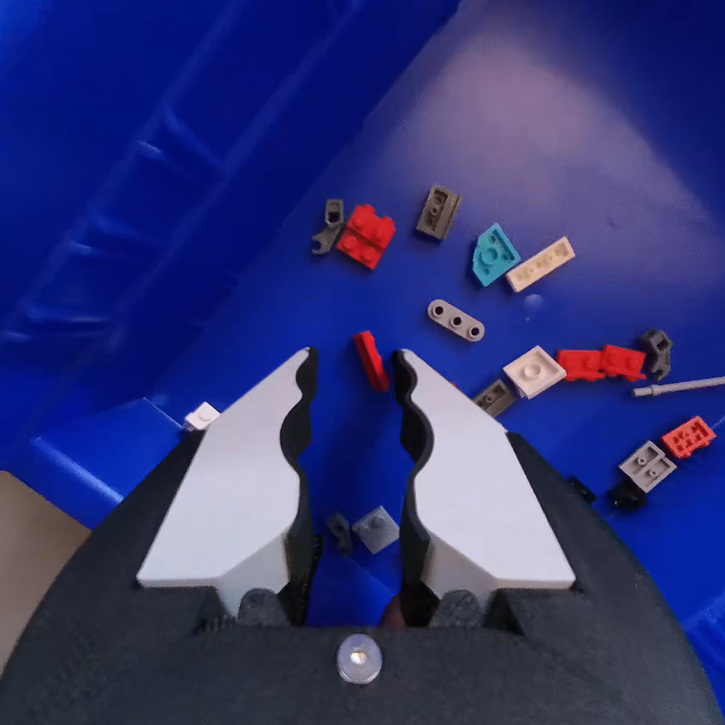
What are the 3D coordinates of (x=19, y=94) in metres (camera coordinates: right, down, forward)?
(-0.045, -0.035, 0.054)

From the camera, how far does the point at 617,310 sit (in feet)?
0.504

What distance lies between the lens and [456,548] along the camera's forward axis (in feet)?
0.217

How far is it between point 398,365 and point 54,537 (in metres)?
0.171

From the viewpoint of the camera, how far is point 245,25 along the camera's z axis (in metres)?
0.076

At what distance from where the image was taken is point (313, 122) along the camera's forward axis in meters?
0.117

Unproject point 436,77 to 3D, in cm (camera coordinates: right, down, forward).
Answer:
(2.5, -9.7, 14.1)

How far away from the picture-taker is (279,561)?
6.7cm

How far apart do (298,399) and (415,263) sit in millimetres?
75

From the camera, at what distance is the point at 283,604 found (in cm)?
11.9

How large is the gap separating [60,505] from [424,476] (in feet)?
0.356

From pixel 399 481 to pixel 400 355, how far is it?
0.060 m

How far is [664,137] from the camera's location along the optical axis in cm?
14.5

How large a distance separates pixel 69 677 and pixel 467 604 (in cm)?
5.6

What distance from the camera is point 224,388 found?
15.6 centimetres

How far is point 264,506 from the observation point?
2.88 inches

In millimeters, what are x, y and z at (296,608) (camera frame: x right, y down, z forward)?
(-23, 86, 128)

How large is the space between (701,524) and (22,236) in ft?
0.695
